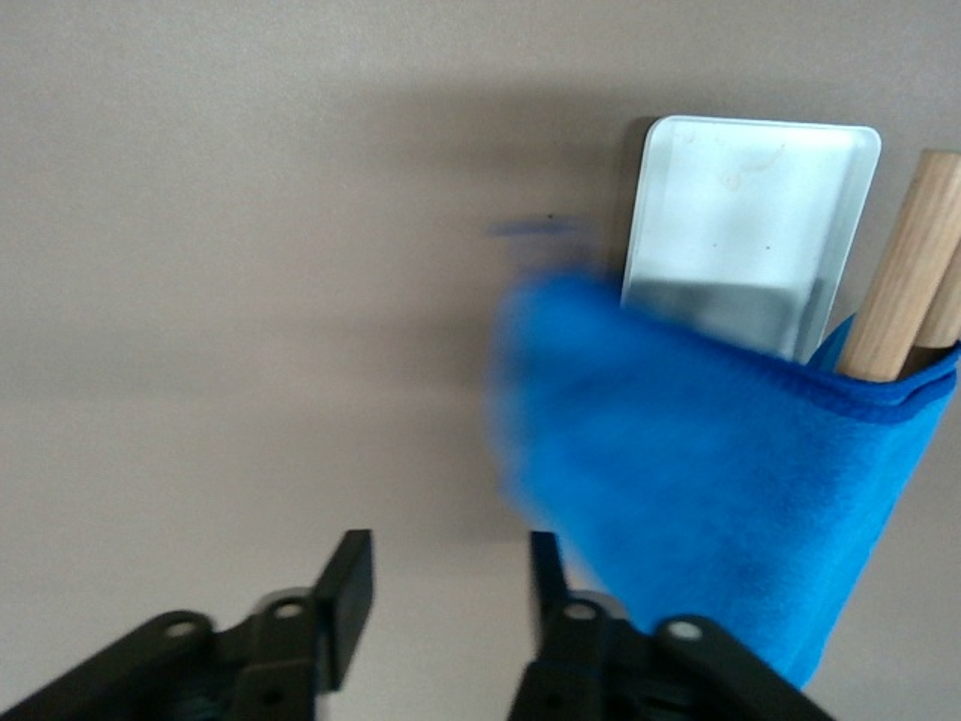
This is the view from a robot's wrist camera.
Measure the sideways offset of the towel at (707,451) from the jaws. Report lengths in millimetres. Roughly 95 mm to the right for the towel at (707,451).
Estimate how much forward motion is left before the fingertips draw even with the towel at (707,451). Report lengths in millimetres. Around 60 mm to go.
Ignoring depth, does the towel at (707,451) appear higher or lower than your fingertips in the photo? In the photo, the towel at (707,451) appears higher than the fingertips.
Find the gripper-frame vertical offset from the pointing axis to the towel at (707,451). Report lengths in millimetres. The up/down offset of the towel at (707,451) from the tool axis, in the gripper's own frame, is 25 mm up.
